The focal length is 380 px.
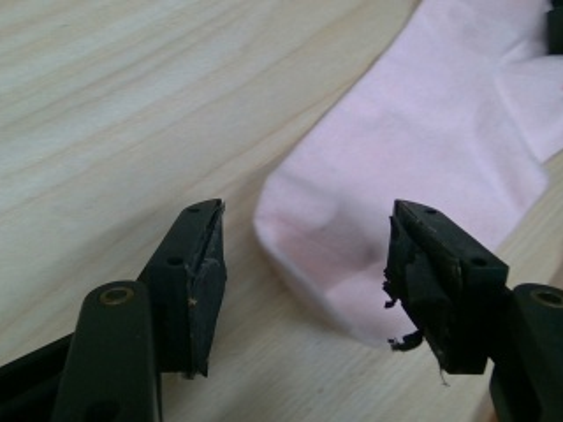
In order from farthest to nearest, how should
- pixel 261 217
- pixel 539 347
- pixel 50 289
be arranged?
pixel 261 217 > pixel 50 289 > pixel 539 347

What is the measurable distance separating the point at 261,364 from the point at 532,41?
0.18 m

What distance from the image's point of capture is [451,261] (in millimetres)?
75

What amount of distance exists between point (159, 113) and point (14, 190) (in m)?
0.05

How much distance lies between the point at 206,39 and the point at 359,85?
0.193 feet

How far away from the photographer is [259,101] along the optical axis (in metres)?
0.13

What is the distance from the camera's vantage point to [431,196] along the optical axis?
14.5cm

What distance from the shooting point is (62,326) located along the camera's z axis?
0.331 feet

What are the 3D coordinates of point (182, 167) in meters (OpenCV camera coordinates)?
(-0.031, -0.014, 0.119)

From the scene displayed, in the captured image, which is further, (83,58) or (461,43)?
(461,43)

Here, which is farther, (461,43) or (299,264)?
(461,43)

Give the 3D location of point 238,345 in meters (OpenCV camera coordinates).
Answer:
(-0.013, 0.040, 0.114)

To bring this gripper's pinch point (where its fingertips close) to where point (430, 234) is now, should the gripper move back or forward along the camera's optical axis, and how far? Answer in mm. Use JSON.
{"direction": "back", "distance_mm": 29}

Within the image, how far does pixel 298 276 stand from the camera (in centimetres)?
12.3

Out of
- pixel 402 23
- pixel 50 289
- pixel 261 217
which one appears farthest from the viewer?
pixel 402 23

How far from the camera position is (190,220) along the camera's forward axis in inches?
3.40

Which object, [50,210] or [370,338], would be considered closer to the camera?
[50,210]

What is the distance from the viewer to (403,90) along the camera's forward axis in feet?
0.50

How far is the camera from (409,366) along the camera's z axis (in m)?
0.13

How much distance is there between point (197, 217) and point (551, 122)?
0.546 feet

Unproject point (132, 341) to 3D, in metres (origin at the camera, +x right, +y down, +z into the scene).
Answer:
(-0.022, 0.020, 0.056)

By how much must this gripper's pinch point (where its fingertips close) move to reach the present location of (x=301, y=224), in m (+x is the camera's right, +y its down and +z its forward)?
(-0.001, -0.002, 0.015)

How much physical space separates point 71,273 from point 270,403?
0.07 m

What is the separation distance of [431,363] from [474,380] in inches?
0.71

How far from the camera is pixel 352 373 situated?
0.12m

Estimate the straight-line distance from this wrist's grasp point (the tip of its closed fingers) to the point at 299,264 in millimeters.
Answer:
16

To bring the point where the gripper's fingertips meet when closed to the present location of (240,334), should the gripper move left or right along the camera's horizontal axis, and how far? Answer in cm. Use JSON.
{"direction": "left", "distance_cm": 2.1}
